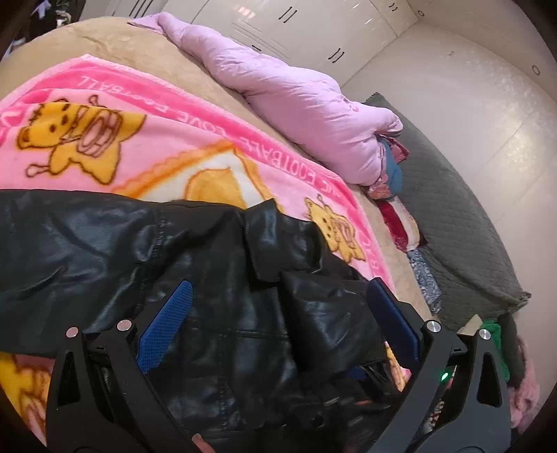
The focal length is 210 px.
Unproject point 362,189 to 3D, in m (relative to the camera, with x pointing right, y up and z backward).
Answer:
(0.461, 0.178, -1.110)

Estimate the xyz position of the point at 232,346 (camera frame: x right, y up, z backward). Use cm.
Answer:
(-5.1, -13.8, -20.6)

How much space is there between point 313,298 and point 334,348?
7.2 cm

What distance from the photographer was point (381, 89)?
6.236 ft

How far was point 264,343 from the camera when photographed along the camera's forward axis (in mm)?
233

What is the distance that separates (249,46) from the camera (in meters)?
1.758

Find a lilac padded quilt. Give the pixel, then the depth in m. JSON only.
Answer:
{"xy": [296, 91], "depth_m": 0.635}

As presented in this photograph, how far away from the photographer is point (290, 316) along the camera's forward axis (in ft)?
0.847

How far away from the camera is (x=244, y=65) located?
64.8cm

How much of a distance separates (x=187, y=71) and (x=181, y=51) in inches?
12.42

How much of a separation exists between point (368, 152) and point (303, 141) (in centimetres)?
29.0

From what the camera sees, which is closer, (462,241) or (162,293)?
(162,293)

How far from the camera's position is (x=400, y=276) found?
74.7 centimetres

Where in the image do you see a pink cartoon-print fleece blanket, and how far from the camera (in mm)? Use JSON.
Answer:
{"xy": [146, 115], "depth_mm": 282}

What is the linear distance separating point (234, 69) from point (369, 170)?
74.0cm

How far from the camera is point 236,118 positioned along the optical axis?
0.515m

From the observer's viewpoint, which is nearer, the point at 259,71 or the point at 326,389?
the point at 326,389

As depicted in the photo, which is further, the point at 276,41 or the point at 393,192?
the point at 276,41

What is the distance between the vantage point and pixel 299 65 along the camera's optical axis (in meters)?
2.065
